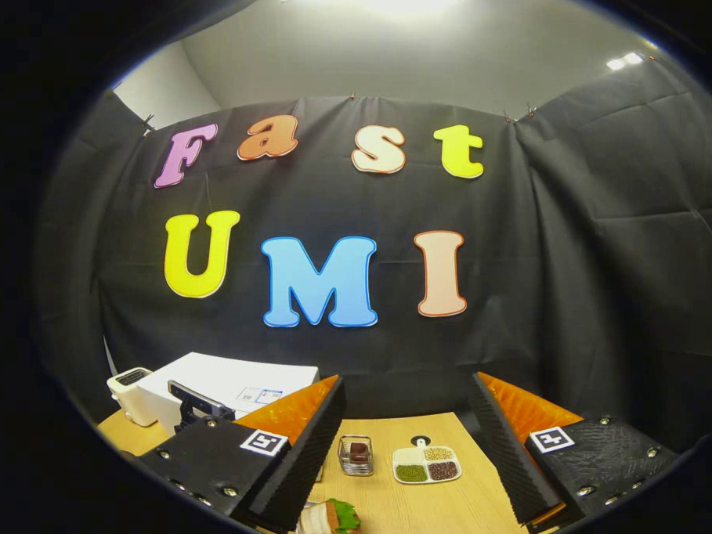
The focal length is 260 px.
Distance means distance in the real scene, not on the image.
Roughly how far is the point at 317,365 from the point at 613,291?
0.884 metres

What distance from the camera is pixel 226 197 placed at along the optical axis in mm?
726

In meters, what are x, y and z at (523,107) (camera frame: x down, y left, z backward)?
(-0.908, -0.746, -0.774)

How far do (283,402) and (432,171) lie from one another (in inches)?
33.73

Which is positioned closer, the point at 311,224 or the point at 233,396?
the point at 233,396

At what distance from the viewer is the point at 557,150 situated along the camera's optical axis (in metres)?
0.548

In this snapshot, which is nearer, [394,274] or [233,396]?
[233,396]

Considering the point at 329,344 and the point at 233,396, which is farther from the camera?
the point at 329,344

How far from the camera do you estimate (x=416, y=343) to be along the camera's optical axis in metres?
0.732

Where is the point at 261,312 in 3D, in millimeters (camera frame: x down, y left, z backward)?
(154, 296, -722)

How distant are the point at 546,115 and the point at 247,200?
1.119 m

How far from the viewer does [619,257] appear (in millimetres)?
354

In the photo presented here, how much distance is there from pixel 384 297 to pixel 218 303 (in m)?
0.533

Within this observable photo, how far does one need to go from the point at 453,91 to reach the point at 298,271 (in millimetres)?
1114

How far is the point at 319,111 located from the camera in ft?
2.557

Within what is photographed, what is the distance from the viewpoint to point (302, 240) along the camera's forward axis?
0.745m

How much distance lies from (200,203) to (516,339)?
118.8 cm

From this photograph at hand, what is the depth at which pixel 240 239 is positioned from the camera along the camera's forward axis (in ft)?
2.384

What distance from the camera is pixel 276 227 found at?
740mm

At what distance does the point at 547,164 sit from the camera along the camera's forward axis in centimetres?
59.9

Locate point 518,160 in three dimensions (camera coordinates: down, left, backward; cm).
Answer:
(-47.5, -59.3, -72.6)
